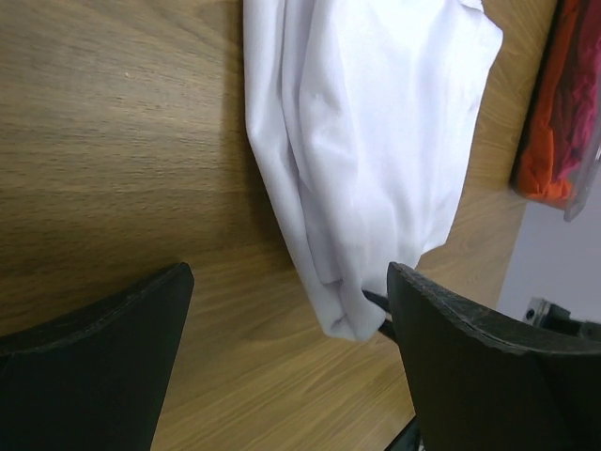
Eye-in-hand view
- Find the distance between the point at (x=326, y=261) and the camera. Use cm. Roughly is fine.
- 17 cm
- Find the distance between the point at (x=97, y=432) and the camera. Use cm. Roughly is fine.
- 8 cm
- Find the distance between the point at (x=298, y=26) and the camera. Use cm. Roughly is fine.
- 15 cm
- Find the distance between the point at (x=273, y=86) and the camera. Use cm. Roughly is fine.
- 15 cm
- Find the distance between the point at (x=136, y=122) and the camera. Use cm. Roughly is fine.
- 12 cm
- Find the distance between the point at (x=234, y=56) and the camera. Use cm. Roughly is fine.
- 14 cm
